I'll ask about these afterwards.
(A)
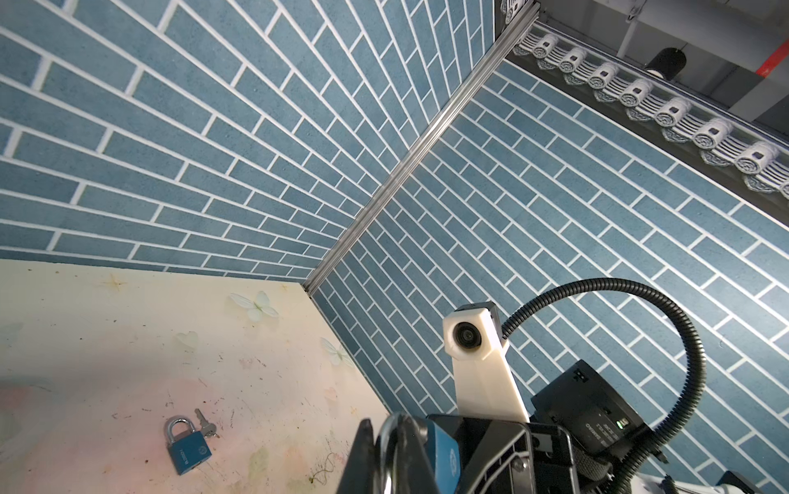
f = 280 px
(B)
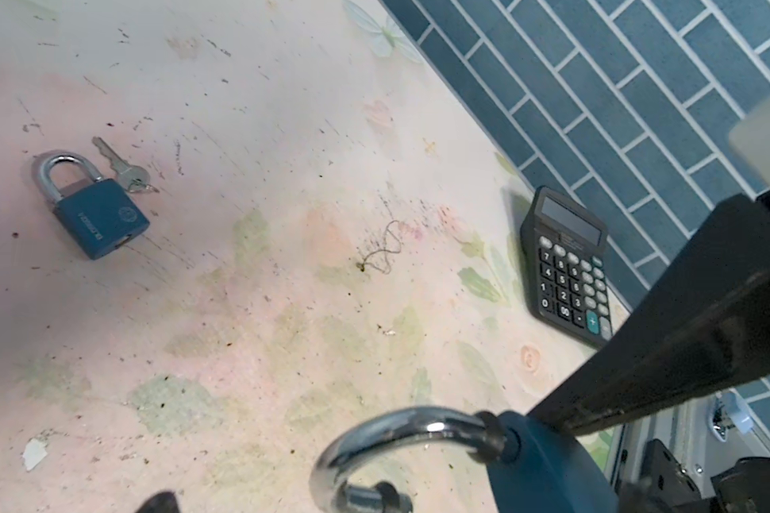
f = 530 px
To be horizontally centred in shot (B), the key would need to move right.
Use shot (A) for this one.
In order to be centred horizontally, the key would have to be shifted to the right.
